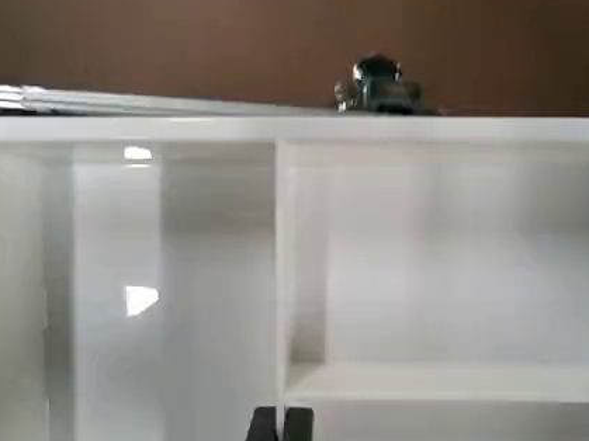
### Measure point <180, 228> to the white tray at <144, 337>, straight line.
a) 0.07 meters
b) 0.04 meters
b) 0.04 meters

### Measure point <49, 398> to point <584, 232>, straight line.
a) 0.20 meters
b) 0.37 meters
a) 0.20 meters

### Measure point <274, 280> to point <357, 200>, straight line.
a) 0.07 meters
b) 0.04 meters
b) 0.04 meters

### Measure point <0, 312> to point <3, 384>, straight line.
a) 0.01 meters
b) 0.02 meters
b) 0.02 meters

